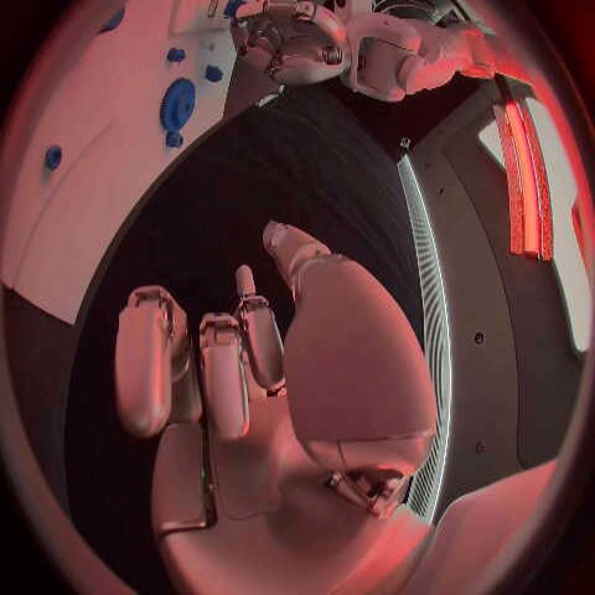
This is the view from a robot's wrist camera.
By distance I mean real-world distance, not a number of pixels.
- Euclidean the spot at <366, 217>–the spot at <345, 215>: 249mm.
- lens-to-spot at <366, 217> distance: 1103mm.
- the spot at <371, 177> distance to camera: 1330mm.
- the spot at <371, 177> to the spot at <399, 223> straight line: 464mm.
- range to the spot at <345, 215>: 977mm.
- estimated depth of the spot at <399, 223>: 1413mm.
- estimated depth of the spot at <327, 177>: 978mm.
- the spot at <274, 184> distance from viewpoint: 747mm.
